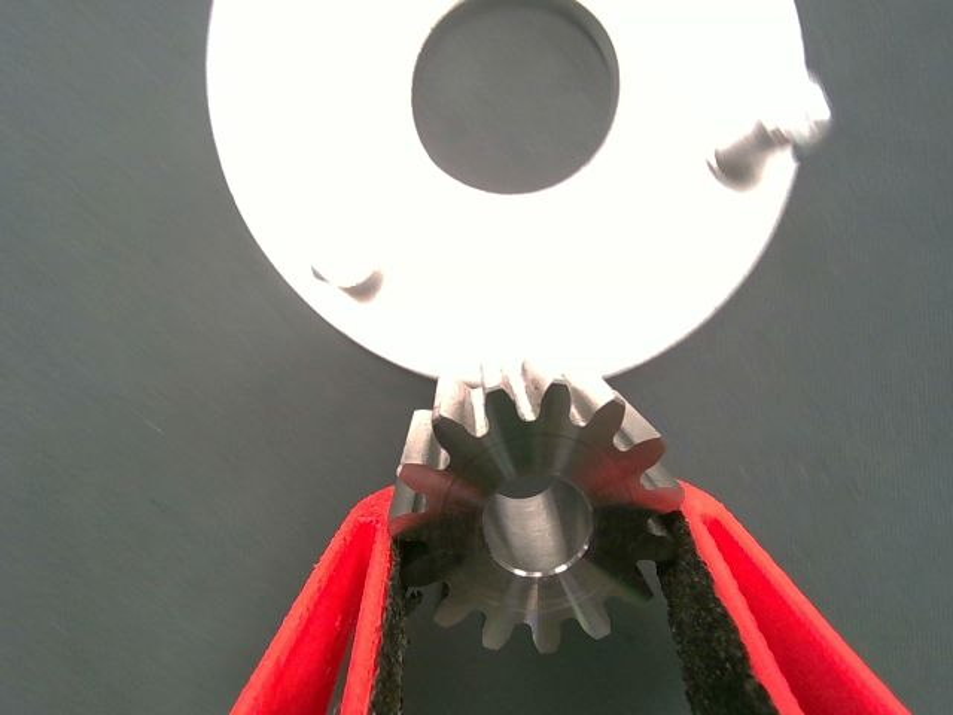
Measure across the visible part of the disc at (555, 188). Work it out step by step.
True size ≈ 13.4 cm
Edges: (230, 188), (791, 188)
Apparent size = 791 - 230 = 561 px
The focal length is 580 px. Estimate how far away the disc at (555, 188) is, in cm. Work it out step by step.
Distance = focal length · true size / apparent size = 580 · 13.4 / 561 = 13.9 cm
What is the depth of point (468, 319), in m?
0.138
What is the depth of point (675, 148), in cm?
13.7
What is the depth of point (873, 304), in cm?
14.7
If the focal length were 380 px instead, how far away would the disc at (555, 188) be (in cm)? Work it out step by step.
Distance = focal length · true size / apparent size = 380 · 13.4 / 561 = 9.1 cm
